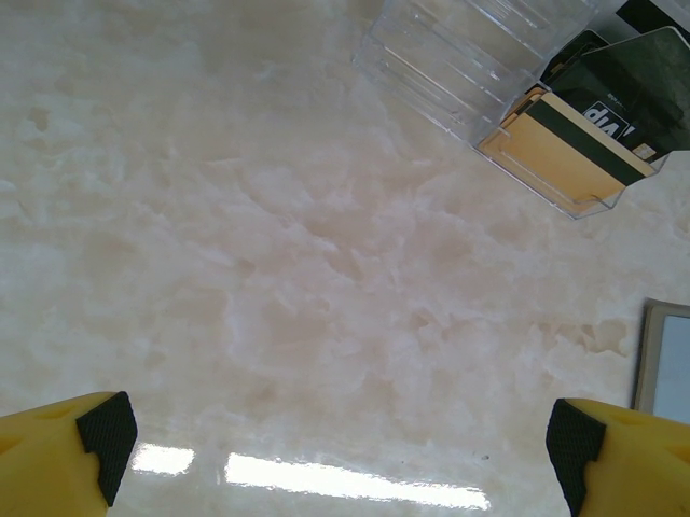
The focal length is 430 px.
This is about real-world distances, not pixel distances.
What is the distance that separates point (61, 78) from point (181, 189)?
0.093 m

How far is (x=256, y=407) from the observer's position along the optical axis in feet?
0.880

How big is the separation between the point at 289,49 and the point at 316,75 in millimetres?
24

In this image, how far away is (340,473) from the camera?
0.278 meters

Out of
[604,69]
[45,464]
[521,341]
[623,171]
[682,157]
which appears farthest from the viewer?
[682,157]

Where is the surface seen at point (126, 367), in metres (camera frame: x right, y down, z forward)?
(-0.127, 0.064, 0.254)

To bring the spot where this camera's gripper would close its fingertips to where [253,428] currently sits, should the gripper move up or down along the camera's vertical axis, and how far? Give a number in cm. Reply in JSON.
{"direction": "down", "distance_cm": 7.1}

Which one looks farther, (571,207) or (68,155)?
(571,207)

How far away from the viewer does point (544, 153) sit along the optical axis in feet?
0.899

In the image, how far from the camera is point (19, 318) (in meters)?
0.243

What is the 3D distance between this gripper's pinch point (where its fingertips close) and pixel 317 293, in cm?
18.3

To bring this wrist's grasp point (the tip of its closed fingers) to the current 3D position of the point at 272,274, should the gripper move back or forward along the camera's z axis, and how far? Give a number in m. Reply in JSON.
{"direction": "forward", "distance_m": 0.177}

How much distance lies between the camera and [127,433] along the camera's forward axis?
0.302 feet

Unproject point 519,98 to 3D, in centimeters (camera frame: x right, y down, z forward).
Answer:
(11.3, -10.2, 26.2)

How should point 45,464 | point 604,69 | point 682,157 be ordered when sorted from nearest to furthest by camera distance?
point 45,464 < point 604,69 < point 682,157

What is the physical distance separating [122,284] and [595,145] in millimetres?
300

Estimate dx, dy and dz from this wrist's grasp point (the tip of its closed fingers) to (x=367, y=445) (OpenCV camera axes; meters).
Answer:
(0.019, 0.088, 0.188)

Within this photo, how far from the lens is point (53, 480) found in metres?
0.069

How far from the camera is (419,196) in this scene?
28.9cm

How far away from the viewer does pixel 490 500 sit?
0.978ft

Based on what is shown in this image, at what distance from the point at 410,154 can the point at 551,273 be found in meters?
0.135

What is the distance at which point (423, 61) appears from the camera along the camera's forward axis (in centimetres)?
28.9

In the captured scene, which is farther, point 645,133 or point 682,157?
point 682,157

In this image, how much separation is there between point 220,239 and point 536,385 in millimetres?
244

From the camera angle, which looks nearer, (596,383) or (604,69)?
(604,69)

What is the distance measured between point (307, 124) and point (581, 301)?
9.27 inches

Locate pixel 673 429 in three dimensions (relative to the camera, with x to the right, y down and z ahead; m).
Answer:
(0.059, 0.029, 0.073)
